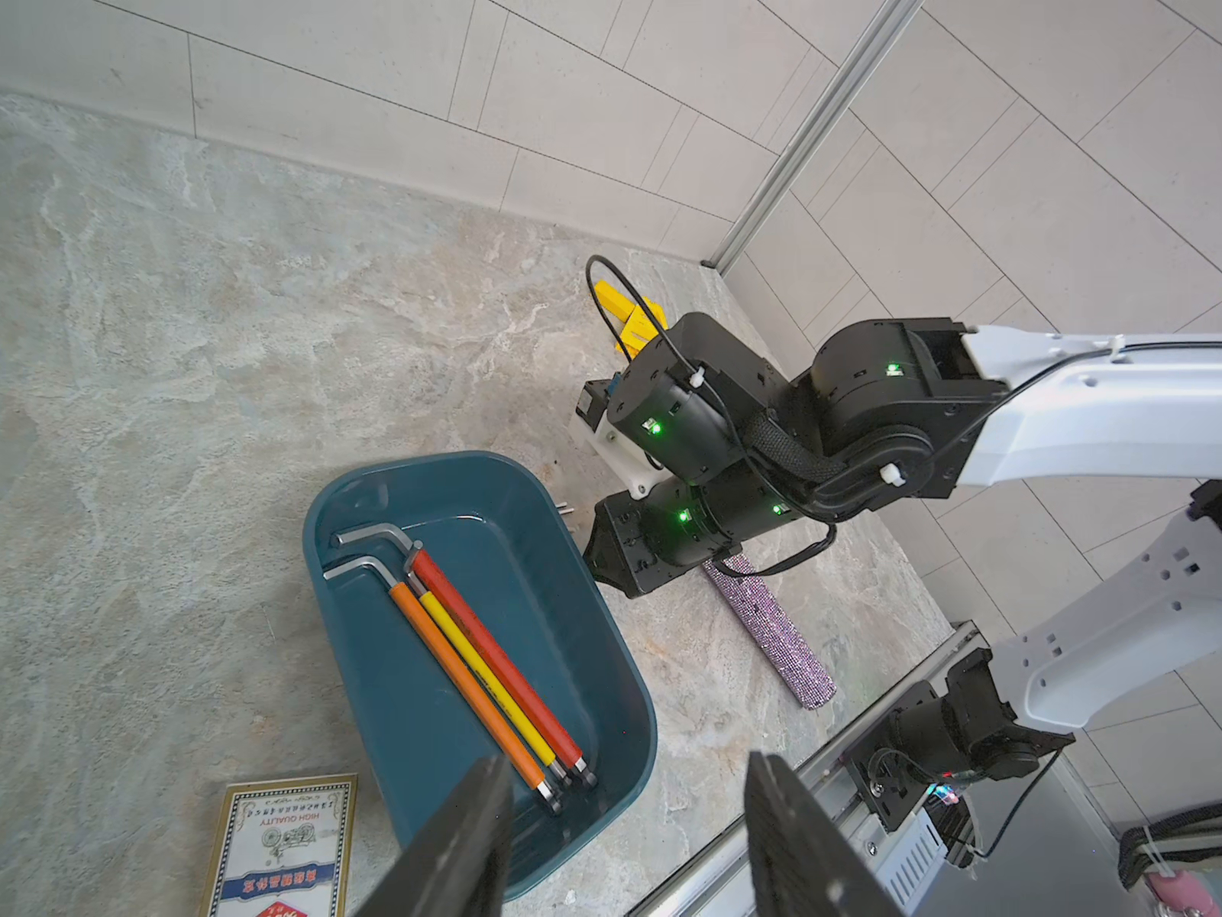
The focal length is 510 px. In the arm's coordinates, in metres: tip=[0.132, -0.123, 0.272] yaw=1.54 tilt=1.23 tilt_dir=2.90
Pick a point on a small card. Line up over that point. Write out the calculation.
Small card: at (284, 832)
Spot straight below the gripper: (381, 882)
Gap right in the image: about -0.052 m
Gap up in the image: about 0.015 m
Image right, in the arm's axes = (cos(yaw), sin(yaw)) = (cos(1.54), sin(1.54)) = (0.031, 1.000)
Image up, in the arm's axes = (-sin(yaw), cos(yaw)) = (-1.000, 0.031)
Move = gap right * image right + gap up * image up = -0.052 * (0.031, 1.000) + 0.015 * (-1.000, 0.031) = (-0.017, -0.052) m
Goal = tip + move = (0.132, -0.123) + (-0.017, -0.052) = (0.115, -0.175) m
Distance to move = sqrt((-0.017)^2 + (-0.052)^2) = 0.055 m
Lined up already (within 0.02 m)? 0.055 >= 0.02, so no
